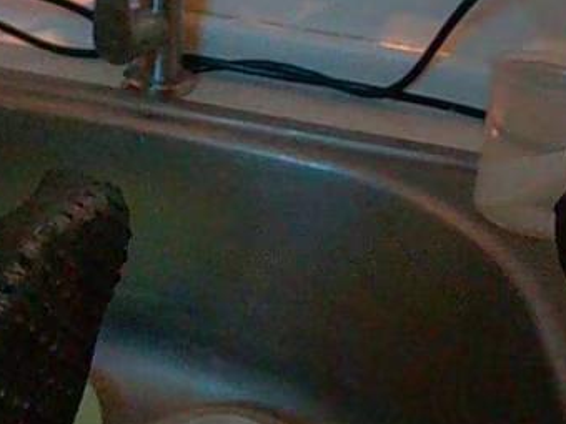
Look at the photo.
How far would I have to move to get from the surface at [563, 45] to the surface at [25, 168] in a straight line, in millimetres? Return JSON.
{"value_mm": 323}

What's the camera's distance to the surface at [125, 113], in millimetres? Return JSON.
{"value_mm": 369}

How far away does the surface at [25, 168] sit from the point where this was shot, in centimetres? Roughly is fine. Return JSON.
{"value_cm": 38}

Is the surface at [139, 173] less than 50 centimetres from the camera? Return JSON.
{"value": true}

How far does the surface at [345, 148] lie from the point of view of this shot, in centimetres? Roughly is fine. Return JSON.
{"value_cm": 36}

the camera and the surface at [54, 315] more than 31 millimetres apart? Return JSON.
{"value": true}

